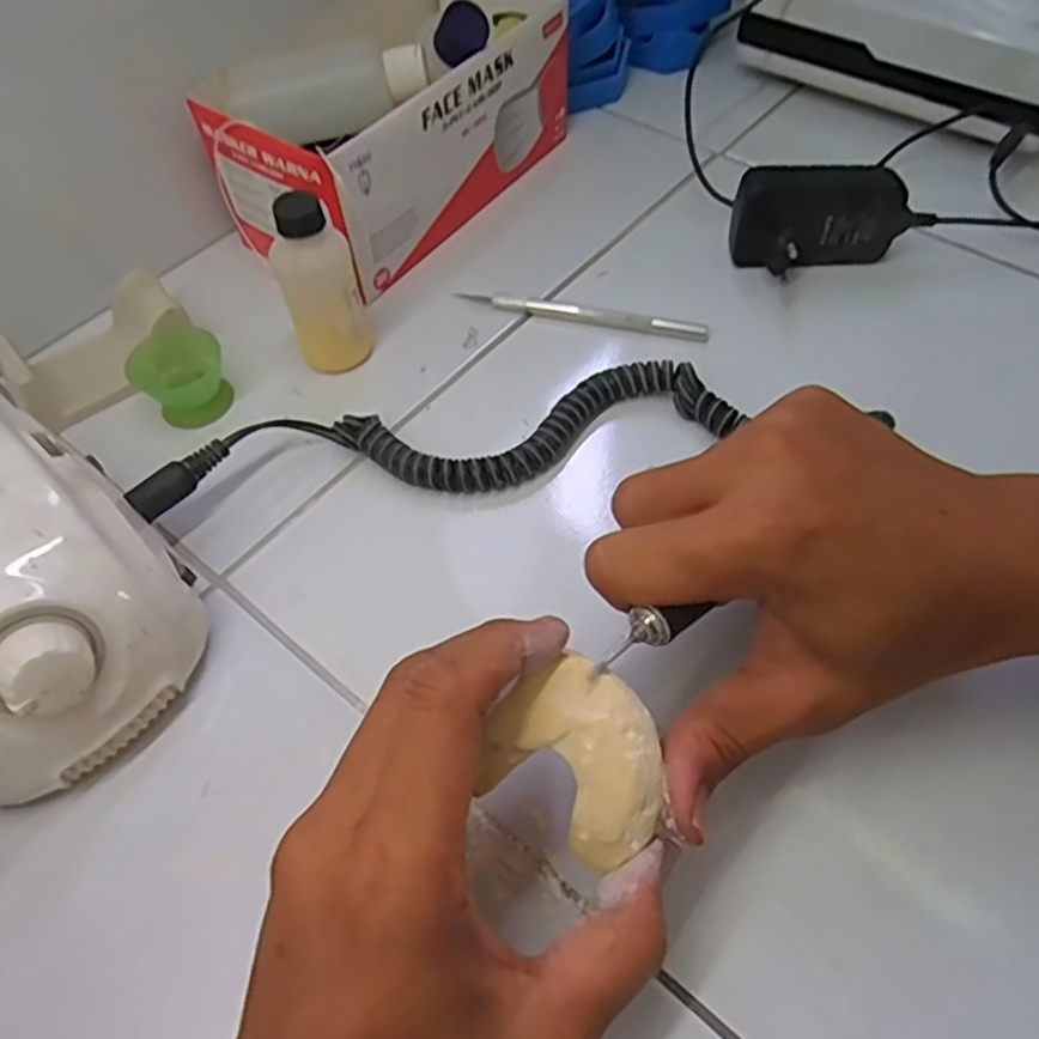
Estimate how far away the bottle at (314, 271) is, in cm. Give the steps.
Opposite edges: (289, 191), (344, 372)
True size parallel to the image plane ≈ 9.1 cm
Apparent size = √((344 − 289)² + (372 − 191)²) = 189 px
Focal length ≈ 760 px
Distance = focal length × true size / apparent size = 760 × 9.1 / 189 = 36.6 cm
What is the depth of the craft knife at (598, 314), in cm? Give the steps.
Opposite edges: (455, 294), (710, 335)
True size parallel to the image plane ≈ 13.7 cm
Apparent size = √((710 − 455)² + (335 − 294)²) = 258 px
Distance = focal length × true size / apparent size = 760 × 13.7 / 258 = 40.4 cm
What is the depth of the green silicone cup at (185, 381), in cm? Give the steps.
Opposite edges: (148, 336), (224, 414)
True size parallel to the image plane ≈ 5.4 cm
Apparent size = √((224 − 148)² + (414 − 336)²) = 109 px
Distance = focal length × true size / apparent size = 760 × 5.4 / 109 = 37.7 cm
